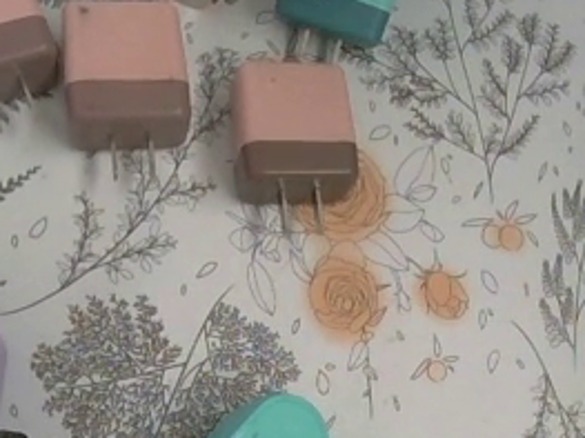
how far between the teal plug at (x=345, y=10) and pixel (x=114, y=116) About 3.9 inches
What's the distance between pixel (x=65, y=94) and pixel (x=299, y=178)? About 3.3 inches
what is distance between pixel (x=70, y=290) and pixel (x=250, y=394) About 2.8 inches
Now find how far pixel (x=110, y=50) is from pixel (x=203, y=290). About 3.4 inches
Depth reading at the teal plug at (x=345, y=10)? About 13.4 inches
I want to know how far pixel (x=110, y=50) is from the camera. About 11.9 inches
